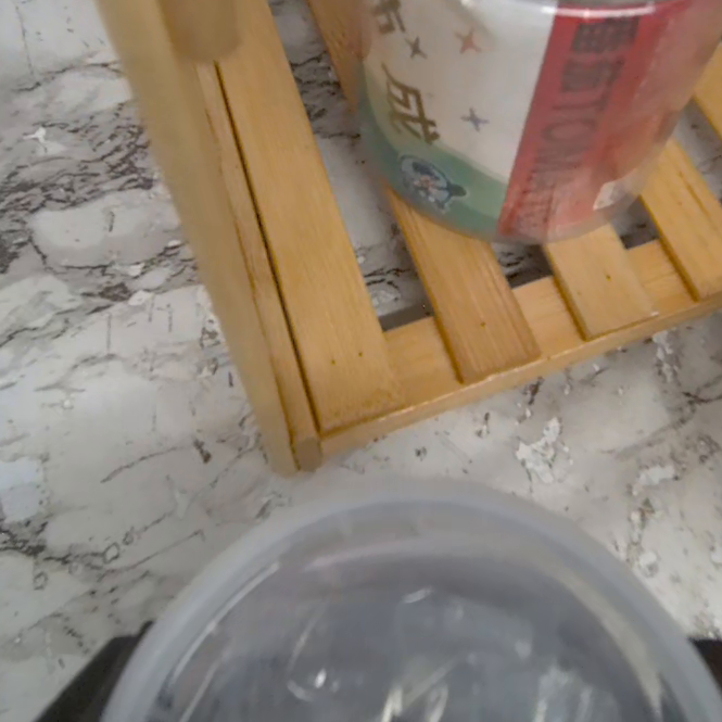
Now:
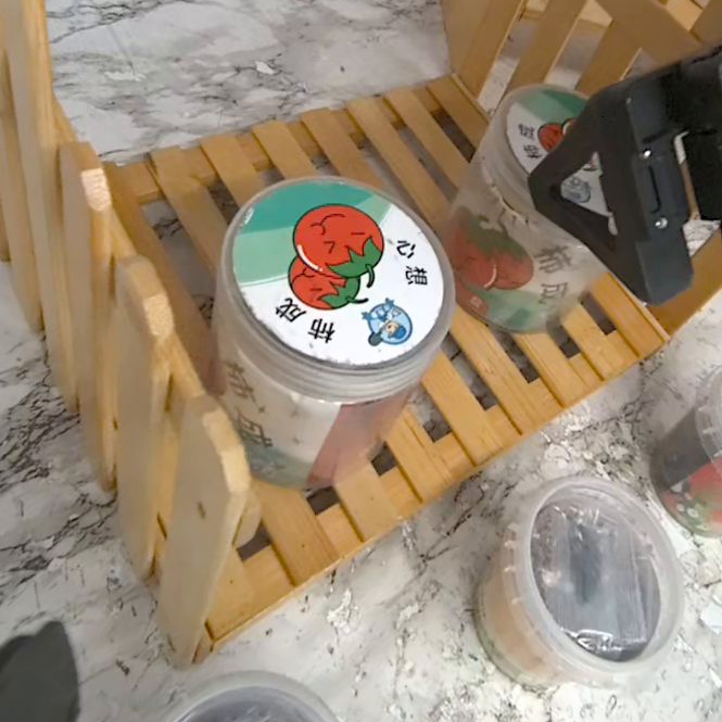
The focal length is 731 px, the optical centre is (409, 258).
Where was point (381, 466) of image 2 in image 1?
[630, 234]
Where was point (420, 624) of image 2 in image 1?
[675, 499]
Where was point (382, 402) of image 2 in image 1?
[641, 33]
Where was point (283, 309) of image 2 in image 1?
out of view
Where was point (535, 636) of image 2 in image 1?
out of view
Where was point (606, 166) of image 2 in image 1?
out of view
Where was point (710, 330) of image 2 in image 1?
out of view
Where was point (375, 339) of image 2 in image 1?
out of view
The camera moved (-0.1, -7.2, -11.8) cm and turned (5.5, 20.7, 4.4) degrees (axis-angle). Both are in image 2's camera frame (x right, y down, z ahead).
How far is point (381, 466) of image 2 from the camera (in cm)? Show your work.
Same point in image 1: (630, 234)
Lens distortion: small, but non-square pixels can throw off triangulation
Estimated depth ≈ 32.9 cm
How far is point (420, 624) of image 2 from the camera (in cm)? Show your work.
Same point in image 1: (675, 499)
Lens distortion: small, but non-square pixels can throw off triangulation
Estimated depth ≈ 30.1 cm
